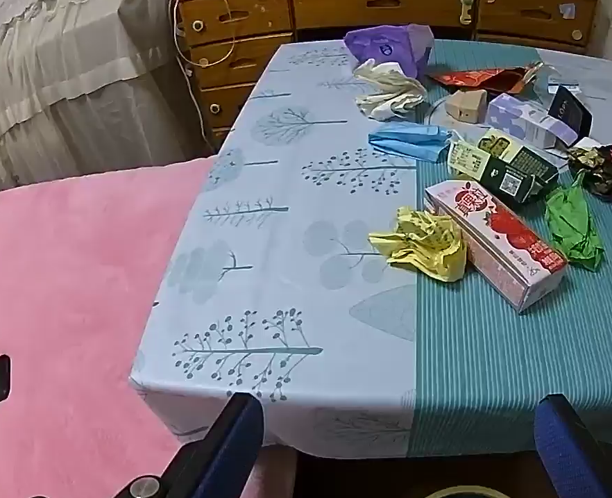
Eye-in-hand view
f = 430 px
Where in the image can you see the folded blue face mask?
Answer: <408, 144>
How far into the scene is pixel <295, 371>, counting from the camera? Report lengths in metres.
Answer: 0.337 meters
At which pixel can you see the tabletop, and how far away, in metres?
Answer: <276, 317>, 0.375 meters
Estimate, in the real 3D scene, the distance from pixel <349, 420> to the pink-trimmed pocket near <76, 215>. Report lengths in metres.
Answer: Not in view
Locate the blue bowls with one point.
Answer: No blue bowls in view
How far is the crinkled black-and-gold foil wrapper from me, looking through this camera? Report lengths in metres.
Answer: 0.383 meters
Locate a wrinkled green wrapper and estimate the distance from the camera (metres).
Answer: <574, 227>, 0.331 meters
